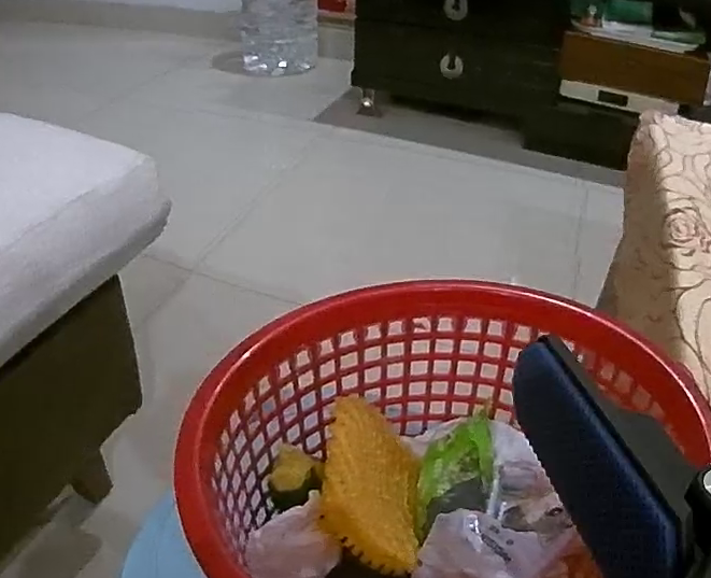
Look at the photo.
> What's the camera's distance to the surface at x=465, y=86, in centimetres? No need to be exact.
149 centimetres
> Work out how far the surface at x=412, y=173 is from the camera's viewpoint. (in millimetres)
1401 millimetres
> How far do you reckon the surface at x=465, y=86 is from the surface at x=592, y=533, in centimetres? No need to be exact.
150 centimetres
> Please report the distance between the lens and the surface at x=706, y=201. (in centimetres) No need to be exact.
53 centimetres
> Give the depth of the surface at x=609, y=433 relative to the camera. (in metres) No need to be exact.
0.09 metres
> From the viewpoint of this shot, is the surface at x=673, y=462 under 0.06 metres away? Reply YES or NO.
NO
